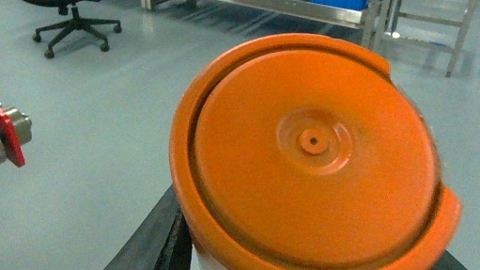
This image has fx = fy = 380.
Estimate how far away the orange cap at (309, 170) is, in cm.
6.6
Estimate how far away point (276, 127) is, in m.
0.066
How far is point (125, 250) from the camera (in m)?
0.069
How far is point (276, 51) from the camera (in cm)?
7.0
